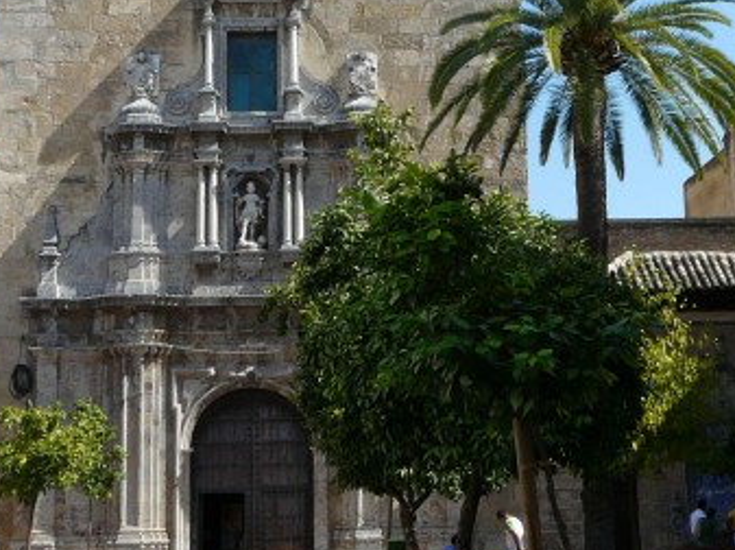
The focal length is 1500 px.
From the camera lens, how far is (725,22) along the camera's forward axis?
24.2 m

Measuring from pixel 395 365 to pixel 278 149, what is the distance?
81.2 ft

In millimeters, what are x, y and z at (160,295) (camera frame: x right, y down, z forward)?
(-4310, 421, 31644)

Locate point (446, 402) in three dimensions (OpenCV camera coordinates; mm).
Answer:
(391, 631, 7435)

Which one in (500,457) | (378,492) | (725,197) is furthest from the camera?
(725,197)

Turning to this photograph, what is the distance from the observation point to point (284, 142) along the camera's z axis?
106 ft

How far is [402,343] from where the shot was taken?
8068 millimetres

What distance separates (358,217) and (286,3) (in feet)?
55.3

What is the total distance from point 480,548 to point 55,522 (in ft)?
28.6

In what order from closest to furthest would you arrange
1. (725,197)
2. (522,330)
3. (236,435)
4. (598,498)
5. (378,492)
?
(522,330)
(378,492)
(598,498)
(236,435)
(725,197)

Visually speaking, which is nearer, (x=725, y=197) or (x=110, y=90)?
(x=110, y=90)

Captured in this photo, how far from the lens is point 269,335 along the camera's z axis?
1257 inches

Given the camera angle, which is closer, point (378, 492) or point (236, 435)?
point (378, 492)

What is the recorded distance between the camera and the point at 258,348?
31.9 m

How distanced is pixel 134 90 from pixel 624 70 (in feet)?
40.9

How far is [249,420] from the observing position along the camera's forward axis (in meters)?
32.3

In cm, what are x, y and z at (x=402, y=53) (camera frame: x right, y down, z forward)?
(79, -497, 3349)

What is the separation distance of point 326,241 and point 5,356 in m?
16.6

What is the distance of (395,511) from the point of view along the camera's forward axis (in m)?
31.1

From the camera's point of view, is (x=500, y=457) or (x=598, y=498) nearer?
(x=500, y=457)

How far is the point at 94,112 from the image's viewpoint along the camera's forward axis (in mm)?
33268

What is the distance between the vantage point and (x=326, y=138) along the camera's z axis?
32503 millimetres

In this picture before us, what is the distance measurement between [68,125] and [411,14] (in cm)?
796
